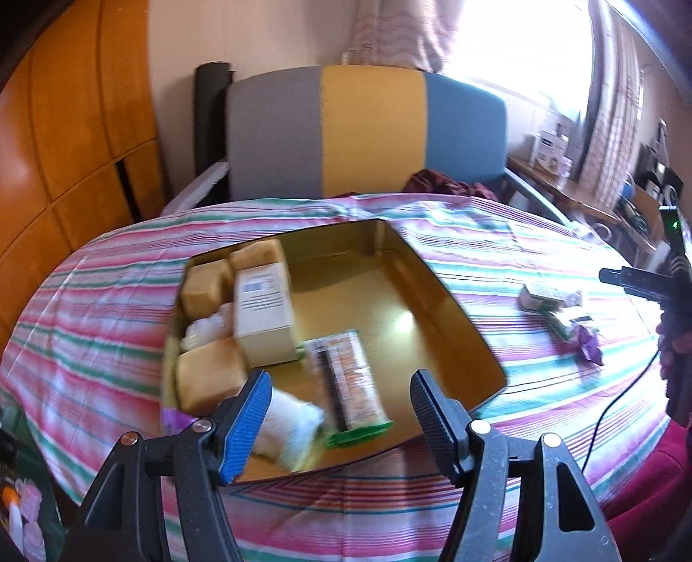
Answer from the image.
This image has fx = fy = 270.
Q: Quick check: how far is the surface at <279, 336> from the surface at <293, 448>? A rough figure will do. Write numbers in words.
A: ninety-nine millimetres
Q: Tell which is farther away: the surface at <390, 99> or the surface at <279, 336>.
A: the surface at <390, 99>
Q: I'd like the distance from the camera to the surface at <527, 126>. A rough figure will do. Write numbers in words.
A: nine hundred thirty-two millimetres
